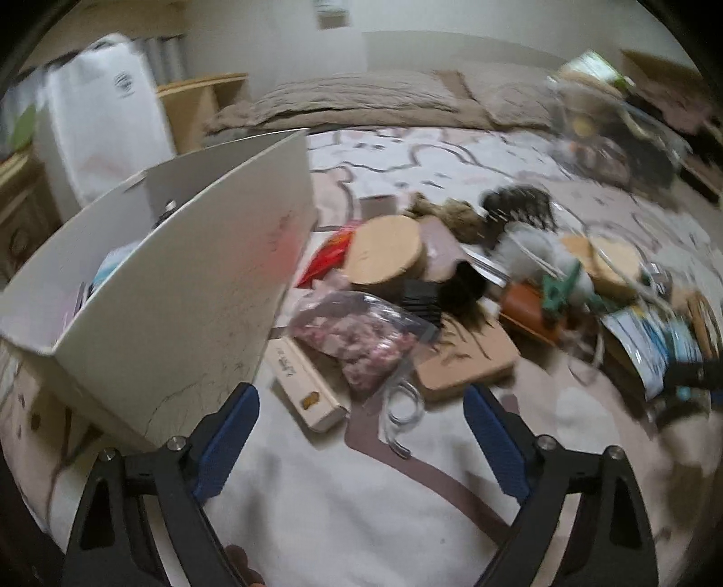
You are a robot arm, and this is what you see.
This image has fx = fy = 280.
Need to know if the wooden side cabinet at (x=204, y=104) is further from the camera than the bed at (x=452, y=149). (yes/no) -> Yes
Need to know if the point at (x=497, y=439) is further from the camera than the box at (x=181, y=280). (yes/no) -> No
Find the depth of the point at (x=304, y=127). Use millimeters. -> About 700 mm
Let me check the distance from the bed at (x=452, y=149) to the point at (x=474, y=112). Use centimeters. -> About 37.5 cm
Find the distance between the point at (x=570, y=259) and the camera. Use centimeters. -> About 15.7 cm
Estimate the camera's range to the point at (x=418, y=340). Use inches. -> About 6.1 in
